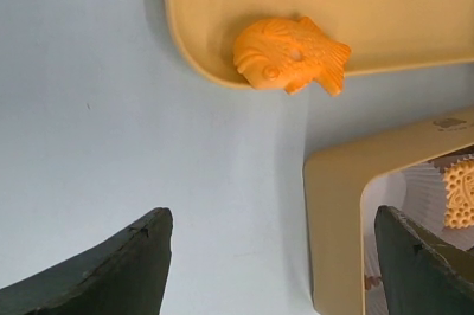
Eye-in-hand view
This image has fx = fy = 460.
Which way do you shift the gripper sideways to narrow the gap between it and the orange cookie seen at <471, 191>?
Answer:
Right
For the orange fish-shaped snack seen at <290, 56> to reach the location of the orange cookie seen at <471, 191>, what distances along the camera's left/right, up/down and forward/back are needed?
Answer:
Right: 11.8 centimeters, then down: 6.6 centimeters, then forward: 9.0 centimeters
